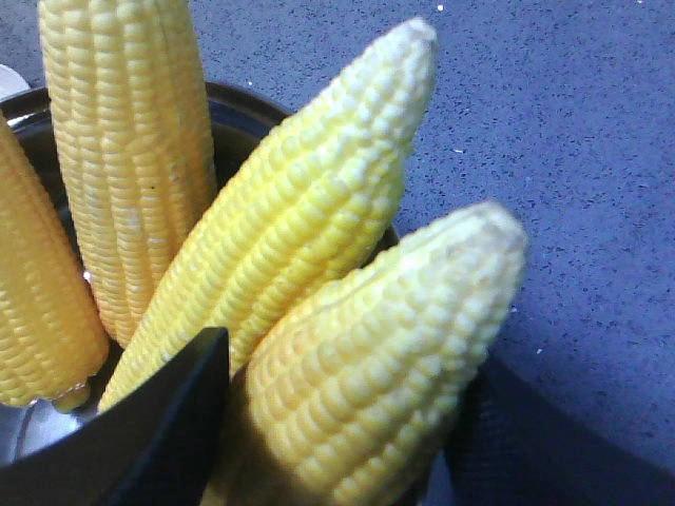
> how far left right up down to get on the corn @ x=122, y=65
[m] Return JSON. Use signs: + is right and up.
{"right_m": -0.056, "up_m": 0.065}
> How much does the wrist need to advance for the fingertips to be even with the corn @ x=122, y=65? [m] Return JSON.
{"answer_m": 0.039}
